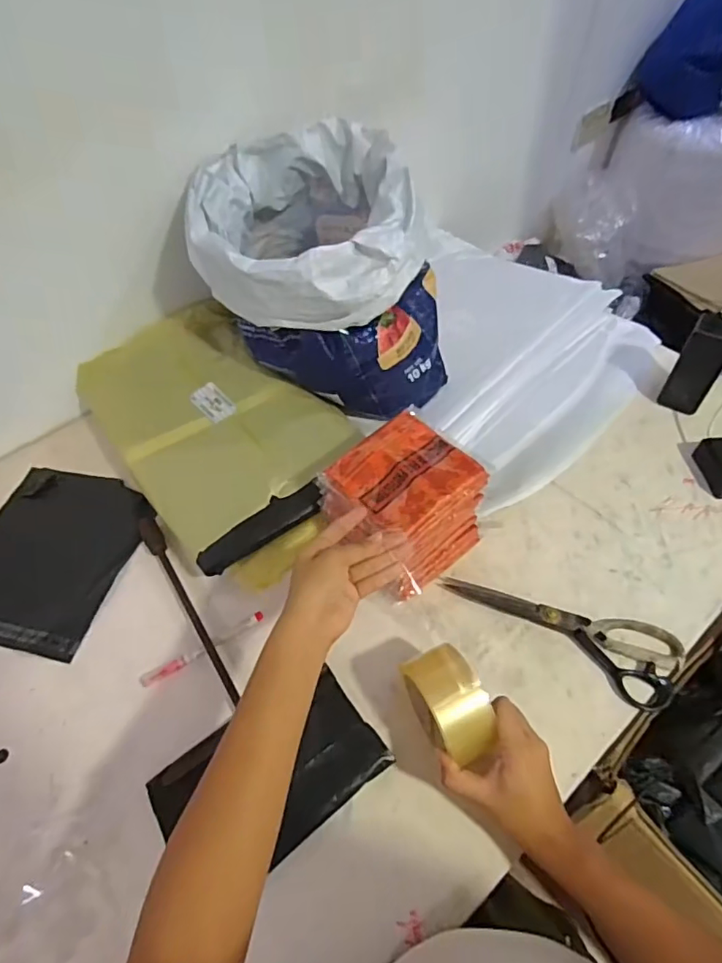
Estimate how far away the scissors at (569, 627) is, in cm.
58.4
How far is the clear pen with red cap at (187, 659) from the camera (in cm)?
58.9
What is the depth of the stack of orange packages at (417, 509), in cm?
60.4
